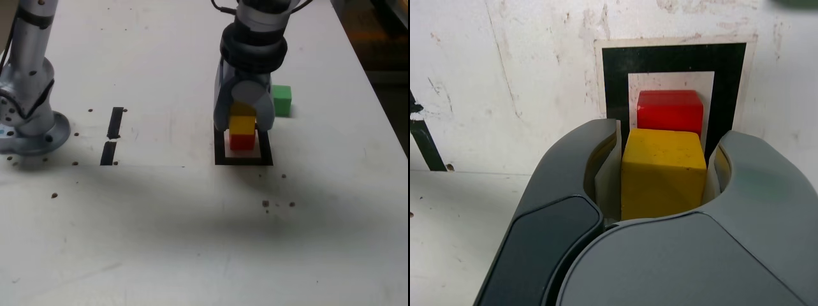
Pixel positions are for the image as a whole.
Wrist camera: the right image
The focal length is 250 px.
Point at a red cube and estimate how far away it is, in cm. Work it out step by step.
Location: (670, 109)
Edges: (637, 104), (704, 115)
Span in pixels = √((704 − 637)² + (115 − 104)²) = 68 px
True span ≈ 4.0 cm
Depth = focal length × true span / span in pixels = 250 × 4.0 / 68 = 14.7 cm
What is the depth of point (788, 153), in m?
0.19
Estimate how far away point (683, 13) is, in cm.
15.8
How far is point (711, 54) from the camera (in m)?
0.17
